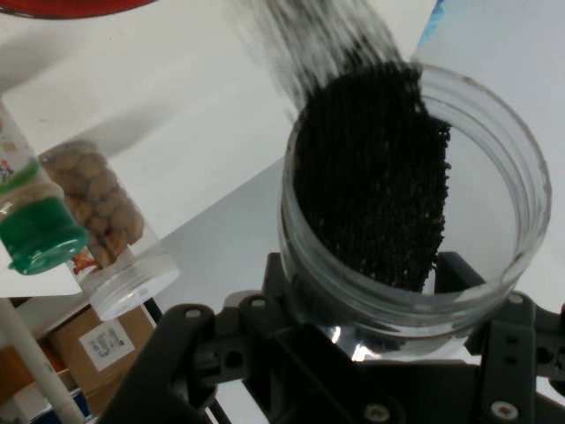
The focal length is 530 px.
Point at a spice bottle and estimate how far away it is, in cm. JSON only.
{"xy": [41, 236], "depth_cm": 25.0}
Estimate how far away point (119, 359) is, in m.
1.264
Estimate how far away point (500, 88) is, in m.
0.929
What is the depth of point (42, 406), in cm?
116.9
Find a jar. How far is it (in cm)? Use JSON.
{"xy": [124, 267], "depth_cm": 36.9}
